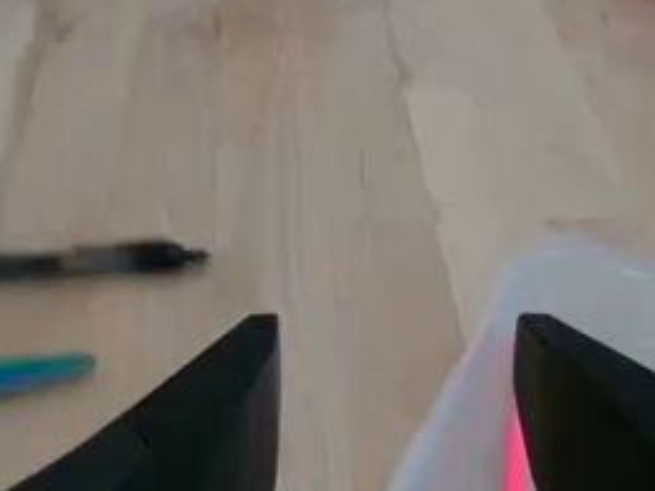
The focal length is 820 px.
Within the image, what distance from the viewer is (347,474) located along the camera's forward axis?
0.272m

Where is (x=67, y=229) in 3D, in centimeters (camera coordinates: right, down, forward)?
(-11.0, -0.7, 34.5)

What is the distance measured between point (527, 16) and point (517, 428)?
275mm

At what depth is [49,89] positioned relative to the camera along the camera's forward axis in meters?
0.409

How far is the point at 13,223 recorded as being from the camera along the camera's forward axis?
0.345 metres

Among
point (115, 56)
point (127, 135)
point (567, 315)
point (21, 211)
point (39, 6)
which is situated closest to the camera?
point (567, 315)

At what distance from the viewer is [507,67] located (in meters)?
0.433

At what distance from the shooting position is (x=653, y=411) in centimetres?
7.7

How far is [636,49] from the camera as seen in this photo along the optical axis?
44.7 centimetres

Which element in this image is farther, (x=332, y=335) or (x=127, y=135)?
(x=127, y=135)

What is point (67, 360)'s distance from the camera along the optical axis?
293 millimetres

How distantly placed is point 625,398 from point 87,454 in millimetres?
50

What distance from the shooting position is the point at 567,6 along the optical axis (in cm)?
47.7

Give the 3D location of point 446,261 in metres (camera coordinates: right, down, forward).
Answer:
(0.048, 0.006, 0.337)

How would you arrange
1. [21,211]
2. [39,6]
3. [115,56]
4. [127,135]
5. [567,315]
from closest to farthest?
1. [567,315]
2. [21,211]
3. [127,135]
4. [115,56]
5. [39,6]

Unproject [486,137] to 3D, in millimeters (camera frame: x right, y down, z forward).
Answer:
(76, -52, 393)

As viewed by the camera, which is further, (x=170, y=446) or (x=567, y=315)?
(x=567, y=315)

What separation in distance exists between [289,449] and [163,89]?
0.690ft

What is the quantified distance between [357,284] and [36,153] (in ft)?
0.543

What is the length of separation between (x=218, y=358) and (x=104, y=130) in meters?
0.318

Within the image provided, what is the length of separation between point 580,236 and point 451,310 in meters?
0.072

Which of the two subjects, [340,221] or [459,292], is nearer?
[459,292]

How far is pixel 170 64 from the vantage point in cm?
42.7
